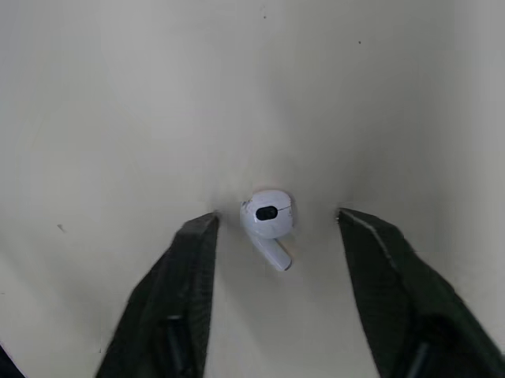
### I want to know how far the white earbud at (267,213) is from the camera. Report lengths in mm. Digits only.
99

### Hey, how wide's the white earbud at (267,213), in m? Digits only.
0.015

